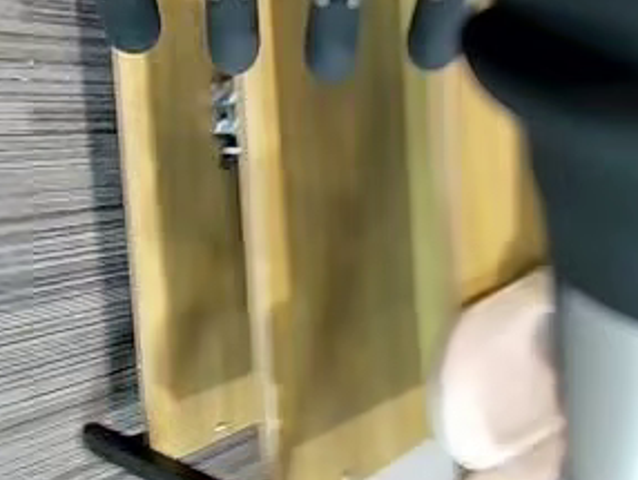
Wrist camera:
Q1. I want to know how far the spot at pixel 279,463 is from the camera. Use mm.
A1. Around 591 mm.

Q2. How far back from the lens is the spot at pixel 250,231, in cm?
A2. Around 56.7 cm.

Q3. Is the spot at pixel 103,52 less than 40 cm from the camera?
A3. No.

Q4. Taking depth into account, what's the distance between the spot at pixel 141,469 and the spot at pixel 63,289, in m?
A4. Around 0.202 m.

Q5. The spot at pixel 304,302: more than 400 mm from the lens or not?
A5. Yes.

